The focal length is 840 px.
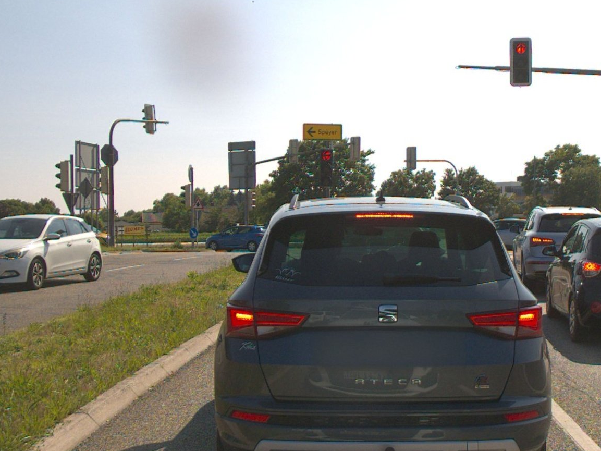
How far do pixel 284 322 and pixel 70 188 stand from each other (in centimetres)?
3058

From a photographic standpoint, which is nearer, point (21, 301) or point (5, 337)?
point (5, 337)

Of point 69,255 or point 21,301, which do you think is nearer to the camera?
point 21,301

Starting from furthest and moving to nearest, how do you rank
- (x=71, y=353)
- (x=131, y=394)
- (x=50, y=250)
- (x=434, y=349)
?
(x=50, y=250) > (x=71, y=353) > (x=131, y=394) > (x=434, y=349)

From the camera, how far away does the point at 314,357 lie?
157 inches

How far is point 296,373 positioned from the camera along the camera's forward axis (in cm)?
399

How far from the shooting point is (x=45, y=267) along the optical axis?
17.5 meters

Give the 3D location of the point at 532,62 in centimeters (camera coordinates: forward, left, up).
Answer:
(2452, -687, 461)

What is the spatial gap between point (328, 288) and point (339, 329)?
0.22m

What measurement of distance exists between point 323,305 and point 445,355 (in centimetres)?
62

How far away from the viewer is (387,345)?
3976 mm

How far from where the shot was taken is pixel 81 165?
34.8 m

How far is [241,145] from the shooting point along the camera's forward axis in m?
52.7

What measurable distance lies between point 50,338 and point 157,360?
1596 millimetres

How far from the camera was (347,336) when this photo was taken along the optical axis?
399cm

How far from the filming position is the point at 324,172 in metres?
66.9

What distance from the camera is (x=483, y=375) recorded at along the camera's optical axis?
391 cm

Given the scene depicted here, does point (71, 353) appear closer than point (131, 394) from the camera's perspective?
No

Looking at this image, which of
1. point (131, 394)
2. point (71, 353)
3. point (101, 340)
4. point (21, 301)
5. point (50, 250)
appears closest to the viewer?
point (131, 394)

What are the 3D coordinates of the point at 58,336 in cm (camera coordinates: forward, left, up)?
(959, 269, -117)

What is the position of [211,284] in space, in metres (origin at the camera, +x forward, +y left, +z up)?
(16.16, 1.69, -1.06)

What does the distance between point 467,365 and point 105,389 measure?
376cm

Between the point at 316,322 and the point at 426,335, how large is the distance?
53cm
